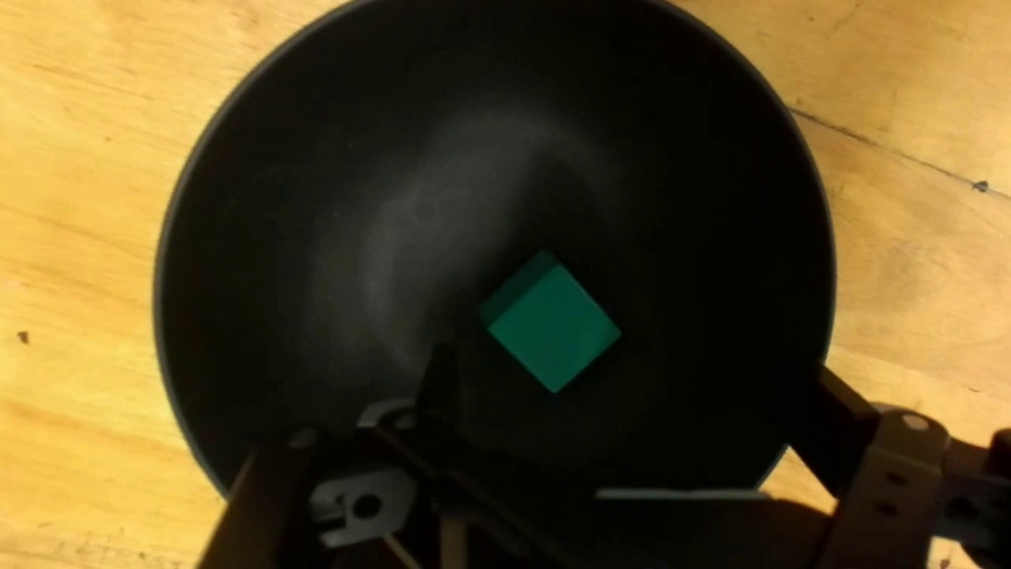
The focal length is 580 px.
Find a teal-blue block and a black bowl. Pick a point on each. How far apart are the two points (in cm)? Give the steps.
Teal-blue block: at (546, 321), depth ≈ 18.2 cm
Black bowl: at (458, 135), depth ≈ 18.8 cm
Offset in the image plane ≈ 6.6 cm
Depth offset = 18.8 - 18.2 = 0.6 cm
Straight-line distance = sqrt(offset in the image plane^2 + depth offset^2) = sqrt(6.6^2 + 0.6^2) = 6.6 cm
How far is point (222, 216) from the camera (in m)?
0.148
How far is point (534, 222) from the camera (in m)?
0.200
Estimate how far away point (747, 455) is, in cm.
16.9
